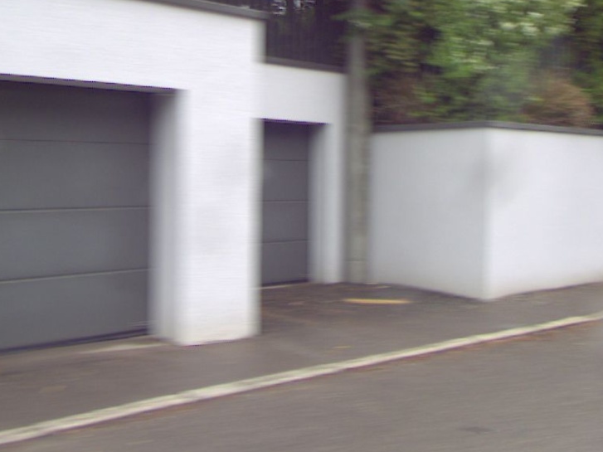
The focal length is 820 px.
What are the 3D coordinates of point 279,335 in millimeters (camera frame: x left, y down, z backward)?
(203, 953, -7474)

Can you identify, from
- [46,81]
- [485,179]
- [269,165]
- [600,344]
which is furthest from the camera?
[269,165]

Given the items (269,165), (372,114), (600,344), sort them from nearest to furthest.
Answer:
(600,344)
(269,165)
(372,114)

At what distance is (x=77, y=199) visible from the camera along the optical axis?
6.60m

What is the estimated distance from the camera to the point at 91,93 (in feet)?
21.6

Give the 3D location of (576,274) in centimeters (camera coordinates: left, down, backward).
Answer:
(-383, 64, -1179)

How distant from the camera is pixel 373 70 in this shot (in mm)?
11334

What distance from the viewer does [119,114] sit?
6.84 meters

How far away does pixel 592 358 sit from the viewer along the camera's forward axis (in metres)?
7.18

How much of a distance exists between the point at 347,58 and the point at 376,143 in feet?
3.82

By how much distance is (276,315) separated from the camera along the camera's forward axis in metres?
8.10

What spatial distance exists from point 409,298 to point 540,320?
231 centimetres

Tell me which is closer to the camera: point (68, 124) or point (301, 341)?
point (68, 124)

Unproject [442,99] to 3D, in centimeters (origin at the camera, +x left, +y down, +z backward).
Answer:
(-180, -157, -1063)

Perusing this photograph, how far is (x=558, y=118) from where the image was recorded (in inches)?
446

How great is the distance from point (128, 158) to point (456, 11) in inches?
201

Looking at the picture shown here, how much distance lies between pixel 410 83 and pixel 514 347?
4.44 m

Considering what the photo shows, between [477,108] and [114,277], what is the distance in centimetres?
556

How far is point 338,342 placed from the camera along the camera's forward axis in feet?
23.5

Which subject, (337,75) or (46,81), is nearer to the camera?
(46,81)

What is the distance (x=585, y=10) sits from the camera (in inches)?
460

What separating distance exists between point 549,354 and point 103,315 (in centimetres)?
385

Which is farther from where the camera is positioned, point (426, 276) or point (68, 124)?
point (426, 276)
